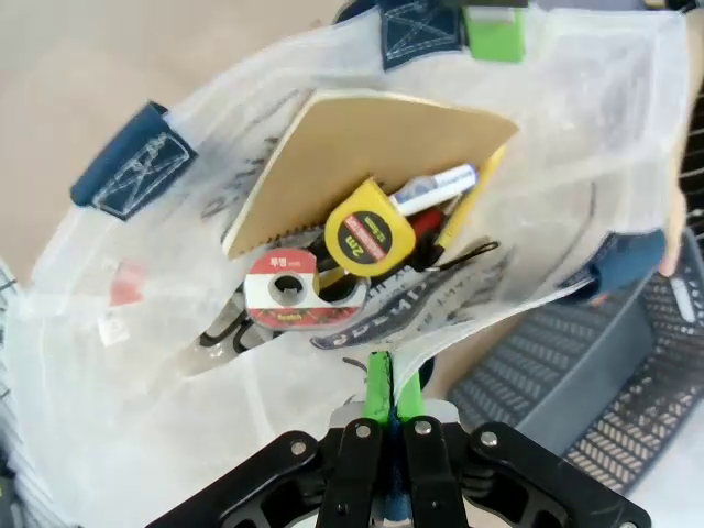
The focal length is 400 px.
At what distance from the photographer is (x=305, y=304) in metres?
0.28

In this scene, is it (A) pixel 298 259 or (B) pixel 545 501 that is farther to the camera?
(A) pixel 298 259

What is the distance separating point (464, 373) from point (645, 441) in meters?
0.26

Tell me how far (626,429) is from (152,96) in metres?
0.66

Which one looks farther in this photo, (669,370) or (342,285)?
(669,370)

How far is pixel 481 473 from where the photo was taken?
8.8 cm

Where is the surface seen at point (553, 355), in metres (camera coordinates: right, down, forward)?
(0.181, 0.076, 0.324)

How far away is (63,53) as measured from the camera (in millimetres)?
295

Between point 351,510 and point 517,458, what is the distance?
41 millimetres

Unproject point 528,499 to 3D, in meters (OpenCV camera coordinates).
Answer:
(0.041, 0.053, 0.076)

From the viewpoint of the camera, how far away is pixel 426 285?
30.8 centimetres

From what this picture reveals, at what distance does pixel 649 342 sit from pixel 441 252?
15.92 inches

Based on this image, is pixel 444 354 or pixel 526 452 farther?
pixel 444 354

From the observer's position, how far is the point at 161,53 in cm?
32.0

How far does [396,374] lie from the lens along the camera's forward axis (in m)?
0.13

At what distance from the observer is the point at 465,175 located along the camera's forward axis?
0.28 metres

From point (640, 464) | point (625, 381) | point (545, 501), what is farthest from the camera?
point (625, 381)

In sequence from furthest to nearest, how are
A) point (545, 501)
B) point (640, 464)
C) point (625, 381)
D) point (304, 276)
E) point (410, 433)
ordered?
point (625, 381) > point (640, 464) > point (304, 276) > point (410, 433) > point (545, 501)

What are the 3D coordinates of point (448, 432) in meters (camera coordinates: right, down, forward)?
(0.025, 0.043, 0.098)

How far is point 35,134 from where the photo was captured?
300 mm

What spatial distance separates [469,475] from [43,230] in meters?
0.42

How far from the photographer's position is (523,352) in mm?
364

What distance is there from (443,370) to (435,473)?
1.125 feet
